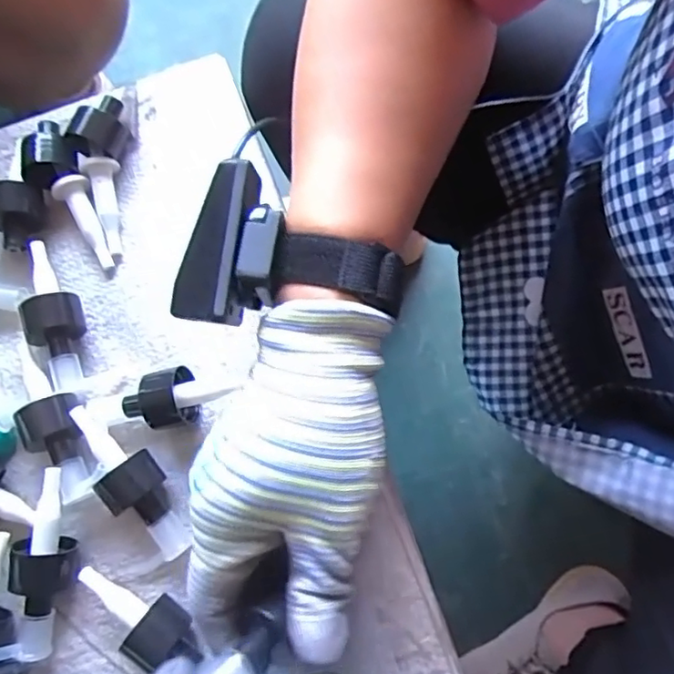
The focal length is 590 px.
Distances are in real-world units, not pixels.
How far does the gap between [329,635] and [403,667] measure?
0.08 metres

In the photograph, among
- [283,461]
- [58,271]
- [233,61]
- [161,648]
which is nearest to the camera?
[283,461]

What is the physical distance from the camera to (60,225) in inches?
13.94

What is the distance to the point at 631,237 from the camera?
0.23m

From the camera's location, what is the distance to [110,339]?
1.099 ft

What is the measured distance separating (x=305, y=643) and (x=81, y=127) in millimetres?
292

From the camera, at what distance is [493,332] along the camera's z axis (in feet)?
1.33

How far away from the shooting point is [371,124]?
24.8 cm

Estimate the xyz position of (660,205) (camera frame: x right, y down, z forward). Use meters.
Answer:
(0.113, -0.046, 0.206)

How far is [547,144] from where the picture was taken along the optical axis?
1.190 feet

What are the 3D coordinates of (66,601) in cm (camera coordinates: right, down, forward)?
(-13.8, 13.5, 30.3)

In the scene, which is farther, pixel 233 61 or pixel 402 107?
pixel 233 61

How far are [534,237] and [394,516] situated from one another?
7.91 inches

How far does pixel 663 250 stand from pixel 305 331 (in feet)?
0.44

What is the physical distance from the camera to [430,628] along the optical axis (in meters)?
0.29

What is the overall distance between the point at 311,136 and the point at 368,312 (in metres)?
0.09

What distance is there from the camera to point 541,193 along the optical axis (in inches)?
15.15

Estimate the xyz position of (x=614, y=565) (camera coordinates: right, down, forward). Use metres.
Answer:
(0.307, 0.253, 0.657)

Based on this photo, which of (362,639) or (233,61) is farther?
(233,61)

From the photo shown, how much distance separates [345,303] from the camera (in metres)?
0.23

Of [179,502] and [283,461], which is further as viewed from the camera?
[179,502]

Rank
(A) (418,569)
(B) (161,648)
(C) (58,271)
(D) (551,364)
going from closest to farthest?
(B) (161,648) → (A) (418,569) → (C) (58,271) → (D) (551,364)

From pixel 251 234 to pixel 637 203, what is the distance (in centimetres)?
15.0
